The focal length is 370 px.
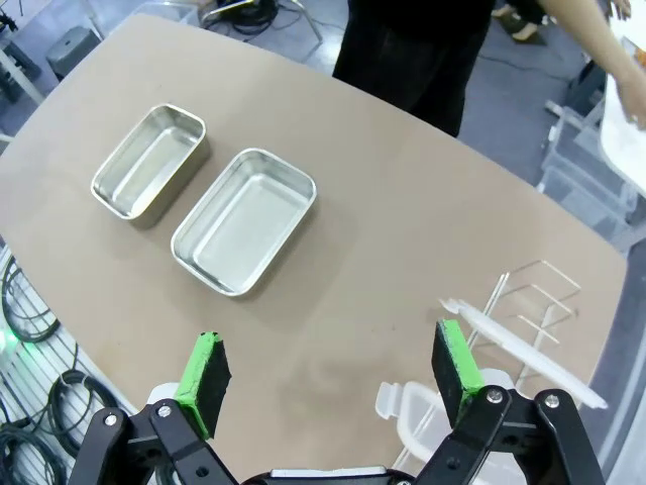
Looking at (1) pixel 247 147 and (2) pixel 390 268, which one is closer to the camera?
(2) pixel 390 268

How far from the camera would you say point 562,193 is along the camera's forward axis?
1.380m

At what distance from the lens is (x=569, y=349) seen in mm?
426

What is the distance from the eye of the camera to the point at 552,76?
1696 millimetres

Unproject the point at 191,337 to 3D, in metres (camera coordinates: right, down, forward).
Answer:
(-0.176, 0.117, 0.459)

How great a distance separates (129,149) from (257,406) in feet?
1.429

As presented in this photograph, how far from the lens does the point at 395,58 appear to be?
63.3cm

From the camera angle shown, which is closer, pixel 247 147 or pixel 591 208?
pixel 247 147

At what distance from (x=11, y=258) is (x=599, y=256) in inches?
47.19

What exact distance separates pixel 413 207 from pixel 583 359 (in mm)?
341

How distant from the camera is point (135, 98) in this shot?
0.602 metres

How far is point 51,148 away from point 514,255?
0.858 metres

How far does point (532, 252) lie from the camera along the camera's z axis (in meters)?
0.475

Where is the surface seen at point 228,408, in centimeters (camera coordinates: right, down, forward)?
(-12.1, 20.2, 42.9)

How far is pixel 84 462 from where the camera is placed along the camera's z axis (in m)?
0.065

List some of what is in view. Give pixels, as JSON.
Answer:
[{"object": "wire rack", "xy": [530, 293]}]

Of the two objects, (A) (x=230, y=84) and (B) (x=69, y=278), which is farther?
(A) (x=230, y=84)

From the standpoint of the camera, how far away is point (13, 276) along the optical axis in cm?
64.0
